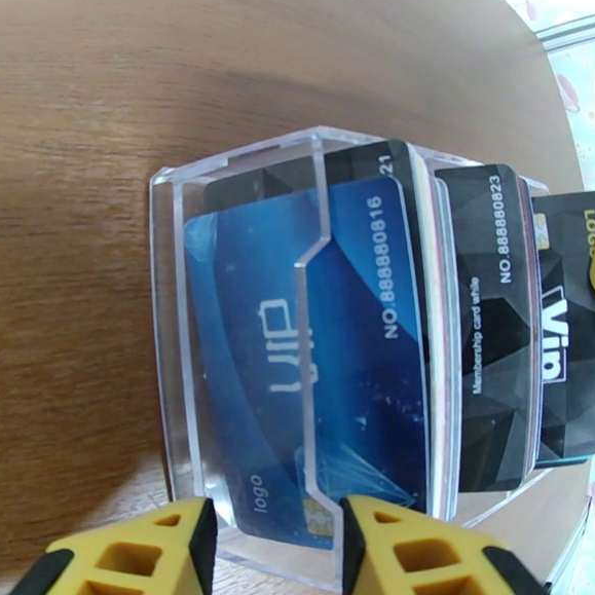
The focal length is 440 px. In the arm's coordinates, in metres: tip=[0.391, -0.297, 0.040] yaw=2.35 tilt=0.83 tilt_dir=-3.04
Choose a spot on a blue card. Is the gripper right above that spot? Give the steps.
Blue card: at (359, 350)
Where the gripper would land: (293, 506)
Error right in the picture ≈ -0.001 m
Error up in the picture ≈ 0.036 m
Picture right, in the arm's axes = (cos(yaw), sin(yaw)) = (cos(2.35), sin(2.35)) = (-0.703, 0.711)
Picture up, in the arm's axes = (-sin(yaw), cos(yaw)) = (-0.711, -0.703)
Move = error right × picture right + error up × picture up = -0.001 × (-0.703, 0.711) + 0.036 × (-0.711, -0.703) = (-0.025, -0.026) m
Target = tip + move = (0.391, -0.297) + (-0.025, -0.026) = (0.366, -0.323) m
Length of the move = √((-0.025)² + (-0.026)²) = 0.036 m
Lined up (within 0.02 m)? 0.036 ≥ 0.02, so no
